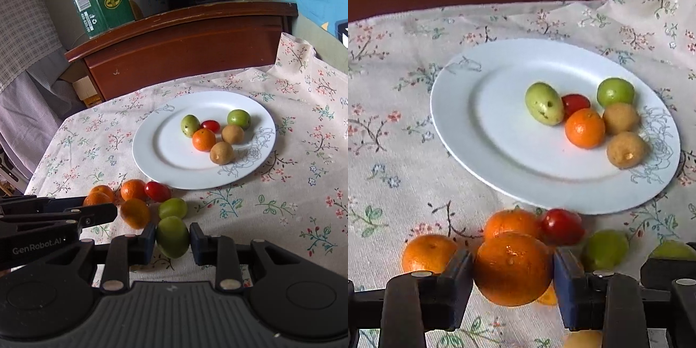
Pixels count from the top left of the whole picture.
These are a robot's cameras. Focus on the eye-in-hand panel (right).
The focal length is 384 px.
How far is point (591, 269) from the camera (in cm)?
21.5
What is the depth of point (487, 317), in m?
0.194
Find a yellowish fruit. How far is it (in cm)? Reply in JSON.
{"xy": [582, 345], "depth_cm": 16.9}
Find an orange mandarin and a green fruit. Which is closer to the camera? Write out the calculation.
Orange mandarin: pixel (512, 264), depth ≈ 14.1 cm
Green fruit: pixel (603, 249), depth ≈ 21.5 cm
Depths: 14.1 < 21.5
Answer: orange mandarin
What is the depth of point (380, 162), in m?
0.254
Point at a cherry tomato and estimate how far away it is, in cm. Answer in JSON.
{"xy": [560, 225], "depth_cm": 21.7}
